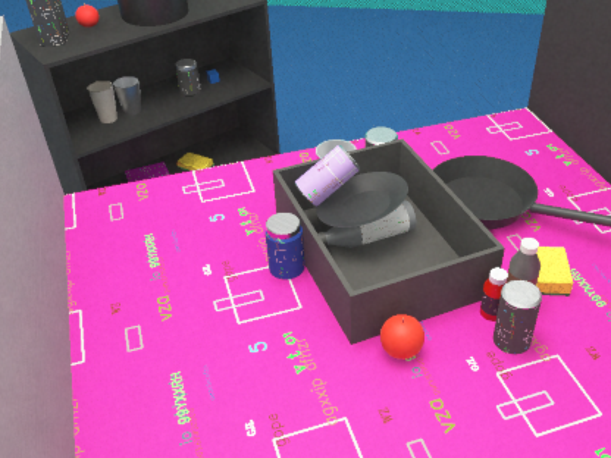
Q1. The can near [517, 316] to point [435, 294], how far?
A1. That's roughly 0.16 meters.

Q2. How much distance lies between the jar near [285, 245] and the pan near [503, 193], point to point?
A2. About 0.55 meters, straight-line.

Q3. Please determine how far apart point [392, 254] and the plate near [363, 200] are.
A3. approx 0.13 meters

